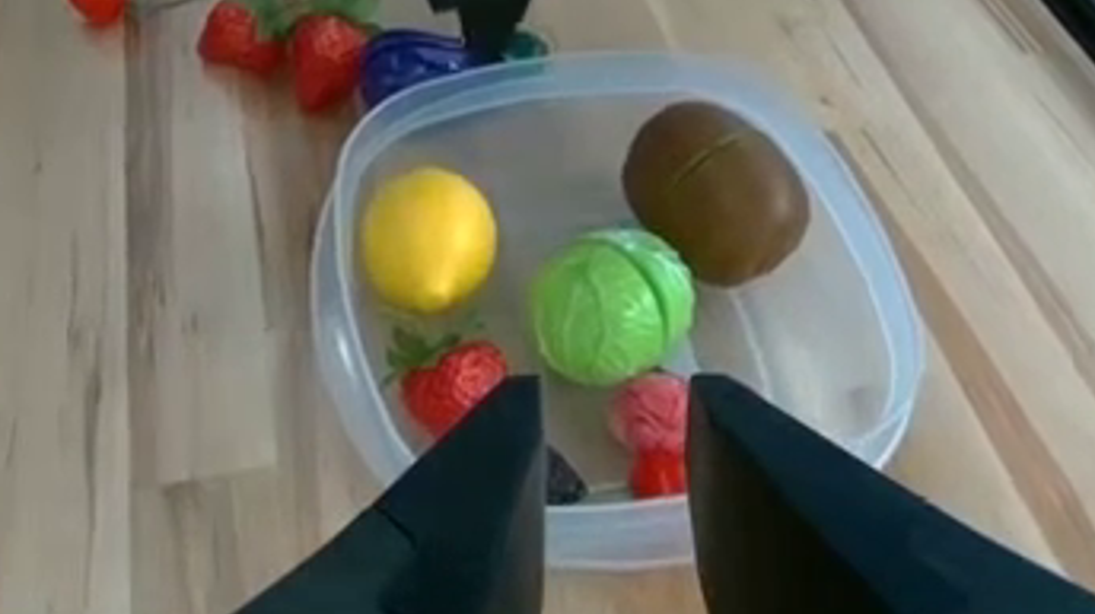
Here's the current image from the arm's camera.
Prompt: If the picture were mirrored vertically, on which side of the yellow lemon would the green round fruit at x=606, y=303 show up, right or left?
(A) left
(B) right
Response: B

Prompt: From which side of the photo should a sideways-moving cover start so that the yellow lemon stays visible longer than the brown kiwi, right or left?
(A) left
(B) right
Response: B

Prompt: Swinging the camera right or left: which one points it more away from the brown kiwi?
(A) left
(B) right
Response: A

